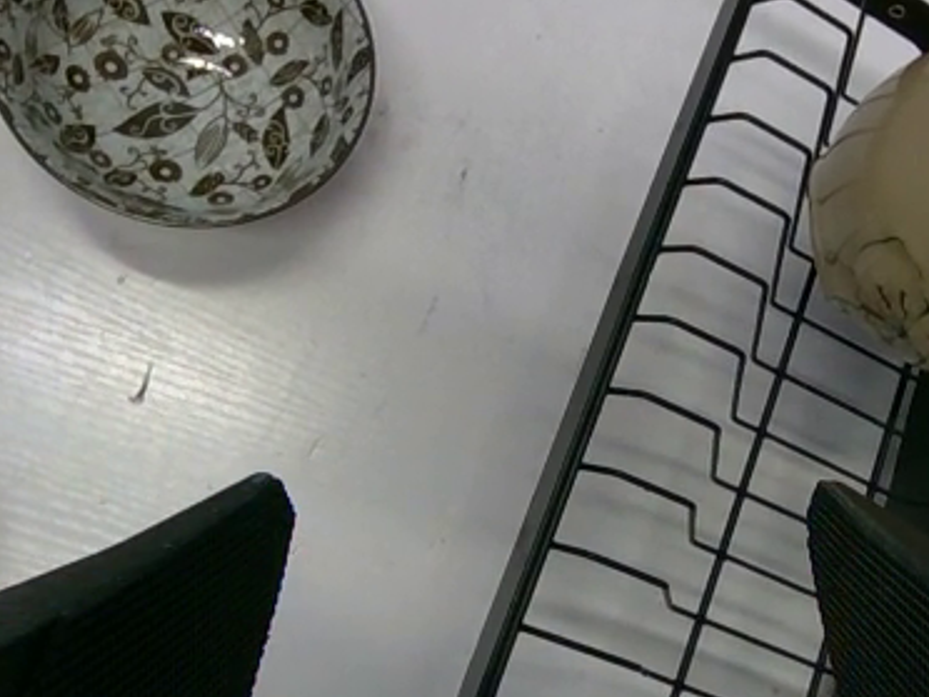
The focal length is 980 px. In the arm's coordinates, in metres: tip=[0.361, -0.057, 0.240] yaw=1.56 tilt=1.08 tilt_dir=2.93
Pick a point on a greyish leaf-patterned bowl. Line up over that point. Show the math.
Greyish leaf-patterned bowl: pixel (178, 56)
Going straight down, the gripper lands at: (347, 522)
Gap right in the picture ≈ -0.071 m
Gap up in the picture ≈ 0.166 m
Picture right, in the arm's axes = (cos(yaw), sin(yaw)) = (cos(1.56), sin(1.56)) = (0.011, 1.000)
Picture up, in the arm's axes = (-sin(yaw), cos(yaw)) = (-1.000, 0.011)
Move = gap right * picture right + gap up * picture up = -0.071 * (0.011, 1.000) + 0.166 * (-1.000, 0.011) = (-0.167, -0.069) m
Goal = tip + move = (0.361, -0.057) + (-0.167, -0.069) = (0.194, -0.126) m
Distance to move = sqrt((-0.167)^2 + (-0.069)^2) = 0.181 m
Lined up before moving (within 0.02 m)? 0.181 >= 0.02, so no
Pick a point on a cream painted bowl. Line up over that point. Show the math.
Cream painted bowl: pixel (917, 188)
Going straight down, the gripper lands at: (347, 522)
Gap right in the picture ≈ 0.129 m
Gap up in the picture ≈ 0.091 m
Picture right, in the arm's axes = (cos(yaw), sin(yaw)) = (cos(1.56), sin(1.56)) = (0.011, 1.000)
Picture up, in the arm's axes = (-sin(yaw), cos(yaw)) = (-1.000, 0.011)
Move = gap right * picture right + gap up * picture up = 0.129 * (0.011, 1.000) + 0.091 * (-1.000, 0.011) = (-0.090, 0.130) m
Goal = tip + move = (0.361, -0.057) + (-0.090, 0.130) = (0.271, 0.073) m
Distance to move = sqrt((-0.090)^2 + 0.130^2) = 0.158 m
Lined up before moving (within 0.02 m)? 0.158 >= 0.02, so no
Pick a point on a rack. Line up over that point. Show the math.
Rack: pixel (650, 675)
Going straight down, the gripper lands at: (347, 522)
Gap right in the picture ≈ 0.123 m
Gap up in the picture ≈ -0.059 m
Picture right, in the arm's axes = (cos(yaw), sin(yaw)) = (cos(1.56), sin(1.56)) = (0.011, 1.000)
Picture up, in the arm's axes = (-sin(yaw), cos(yaw)) = (-1.000, 0.011)
Move = gap right * picture right + gap up * picture up = 0.123 * (0.011, 1.000) + (-0.059) * (-1.000, 0.011) = (0.060, 0.122) m
Goal = tip + move = (0.361, -0.057) + (0.060, 0.122) = (0.421, 0.065) m
Distance to move = sqrt(0.060^2 + 0.122^2) = 0.136 m
Lined up before moving (within 0.02 m)? 0.136 >= 0.02, so no
